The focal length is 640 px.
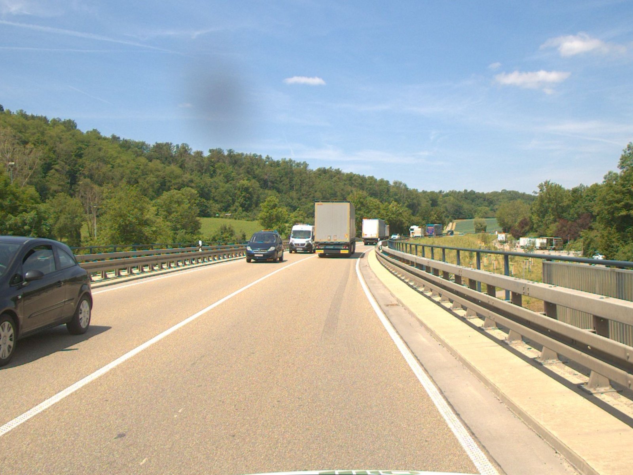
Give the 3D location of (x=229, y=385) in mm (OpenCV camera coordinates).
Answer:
(-880, 1423, 6484)

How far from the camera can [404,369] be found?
7311 mm

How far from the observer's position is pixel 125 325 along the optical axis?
35.5 ft

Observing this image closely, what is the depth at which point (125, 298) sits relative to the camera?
610 inches

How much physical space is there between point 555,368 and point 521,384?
30.5 inches

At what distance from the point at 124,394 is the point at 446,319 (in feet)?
20.3

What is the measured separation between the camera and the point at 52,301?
8953 millimetres

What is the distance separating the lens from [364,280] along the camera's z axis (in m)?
22.1

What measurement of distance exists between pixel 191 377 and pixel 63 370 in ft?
5.16

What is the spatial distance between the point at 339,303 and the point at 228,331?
4936mm

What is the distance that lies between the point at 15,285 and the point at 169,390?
3157 millimetres

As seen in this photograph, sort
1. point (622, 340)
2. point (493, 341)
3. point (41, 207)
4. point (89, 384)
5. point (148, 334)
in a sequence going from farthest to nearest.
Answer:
point (41, 207), point (148, 334), point (493, 341), point (89, 384), point (622, 340)

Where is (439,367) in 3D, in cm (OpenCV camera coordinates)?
(144, 146, 747)

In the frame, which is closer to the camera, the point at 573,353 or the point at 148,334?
the point at 573,353

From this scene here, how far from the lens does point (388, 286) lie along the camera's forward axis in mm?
18824

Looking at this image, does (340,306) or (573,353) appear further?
(340,306)

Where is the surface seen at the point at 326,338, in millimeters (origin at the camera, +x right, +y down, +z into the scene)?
(157, 1430, 9483)

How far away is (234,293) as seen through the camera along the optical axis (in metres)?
16.9

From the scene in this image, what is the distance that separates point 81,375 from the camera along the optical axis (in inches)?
273

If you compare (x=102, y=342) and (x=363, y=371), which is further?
(x=102, y=342)

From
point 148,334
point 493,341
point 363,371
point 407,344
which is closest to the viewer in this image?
point 363,371

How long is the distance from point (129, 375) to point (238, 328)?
359 centimetres

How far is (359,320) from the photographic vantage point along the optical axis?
1158 centimetres
